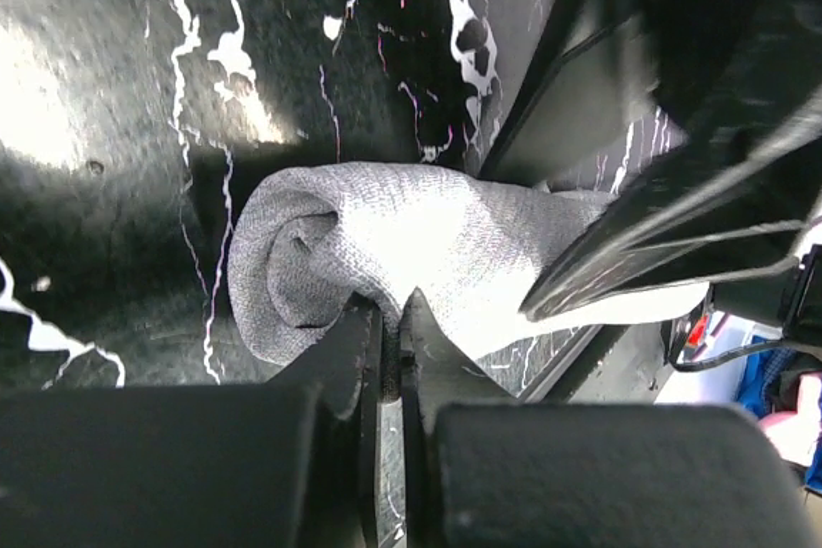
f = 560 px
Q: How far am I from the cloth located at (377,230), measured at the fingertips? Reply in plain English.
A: The distance separating the cloth located at (377,230) from the fingertips is 0.027 metres.
